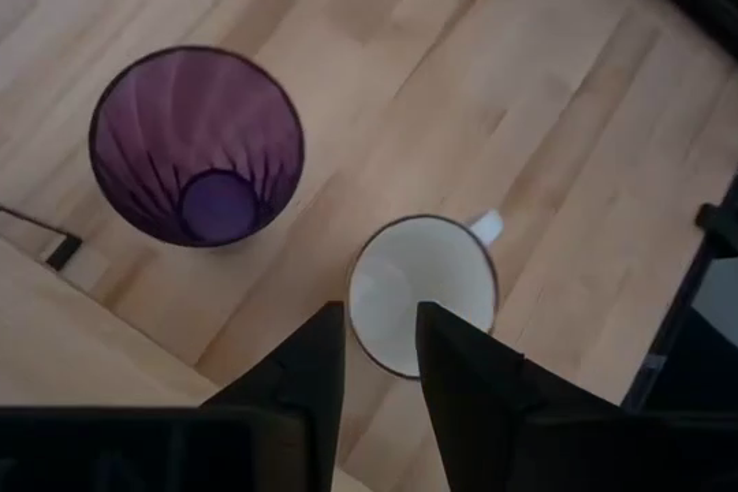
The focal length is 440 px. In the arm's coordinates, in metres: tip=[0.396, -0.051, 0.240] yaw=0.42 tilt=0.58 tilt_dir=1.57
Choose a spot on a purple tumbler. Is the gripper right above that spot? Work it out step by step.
Purple tumbler: at (196, 84)
Going straight down, the gripper lands at: (278, 329)
Gap right in the picture ≈ -0.057 m
Gap up in the picture ≈ 0.115 m
Picture right, in the arm's axes = (cos(yaw), sin(yaw)) = (cos(0.42), sin(0.42)) = (0.913, 0.408)
Picture up, in the arm's axes = (-sin(yaw), cos(yaw)) = (-0.408, 0.913)
Move = gap right × picture right + gap up × picture up = -0.057 × (0.913, 0.408) + 0.115 × (-0.408, 0.913) = (-0.099, 0.082) m
Goal = tip + move = (0.396, -0.051) + (-0.099, 0.082) = (0.297, 0.031) m
Length of the move = √((-0.099)² + 0.082²) = 0.129 m
Lined up (within 0.02 m)? 0.129 ≥ 0.02, so no
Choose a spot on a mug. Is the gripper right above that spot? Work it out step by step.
Mug: at (427, 252)
Going straight down, the gripper lands at: (278, 329)
Gap right in the picture ≈ 0.075 m
Gap up in the picture ≈ 0.044 m
Picture right, in the arm's axes = (cos(yaw), sin(yaw)) = (cos(0.42), sin(0.42)) = (0.913, 0.408)
Picture up, in the arm's axes = (-sin(yaw), cos(yaw)) = (-0.408, 0.913)
Move = gap right × picture right + gap up × picture up = 0.075 × (0.913, 0.408) + 0.044 × (-0.408, 0.913) = (0.051, 0.071) m
Goal = tip + move = (0.396, -0.051) + (0.051, 0.071) = (0.447, 0.020) m
Length of the move = √(0.051² + 0.071²) = 0.087 m
Lined up (within 0.02 m)? 0.087 ≥ 0.02, so no
